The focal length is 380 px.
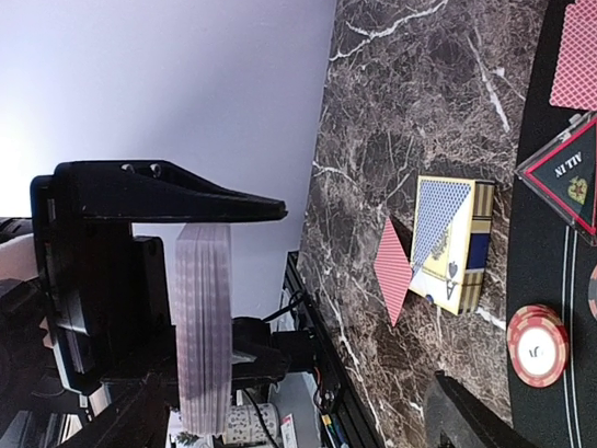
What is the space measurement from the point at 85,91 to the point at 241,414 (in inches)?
27.30

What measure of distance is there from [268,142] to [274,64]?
0.128 m

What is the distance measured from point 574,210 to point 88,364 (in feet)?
0.810

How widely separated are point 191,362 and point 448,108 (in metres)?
0.259

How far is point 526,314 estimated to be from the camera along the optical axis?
182mm

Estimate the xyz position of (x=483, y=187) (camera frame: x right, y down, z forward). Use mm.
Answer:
(119, -22, 221)

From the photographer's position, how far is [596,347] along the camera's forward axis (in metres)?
0.142

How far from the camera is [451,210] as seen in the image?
0.787ft

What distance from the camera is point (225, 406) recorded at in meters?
0.101

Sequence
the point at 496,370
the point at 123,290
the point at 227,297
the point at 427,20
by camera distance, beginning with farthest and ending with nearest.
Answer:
the point at 427,20
the point at 496,370
the point at 123,290
the point at 227,297

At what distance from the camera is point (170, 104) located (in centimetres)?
53.4

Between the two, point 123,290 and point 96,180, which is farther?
point 123,290

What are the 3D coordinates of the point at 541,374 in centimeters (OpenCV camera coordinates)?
(13.0, 8.1, 16.2)

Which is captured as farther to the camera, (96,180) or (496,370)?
(496,370)

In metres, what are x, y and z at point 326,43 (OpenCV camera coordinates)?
(0.046, -0.286, 0.547)

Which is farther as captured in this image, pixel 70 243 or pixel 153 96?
pixel 153 96

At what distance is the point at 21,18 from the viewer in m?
0.409

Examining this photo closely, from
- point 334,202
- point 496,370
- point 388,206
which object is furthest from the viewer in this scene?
point 334,202

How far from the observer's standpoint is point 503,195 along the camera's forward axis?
0.217 meters

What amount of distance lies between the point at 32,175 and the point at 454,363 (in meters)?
0.653

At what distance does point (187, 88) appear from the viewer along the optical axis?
530mm

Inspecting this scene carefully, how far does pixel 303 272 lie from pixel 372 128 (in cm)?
29.3

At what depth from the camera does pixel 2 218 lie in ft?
0.559
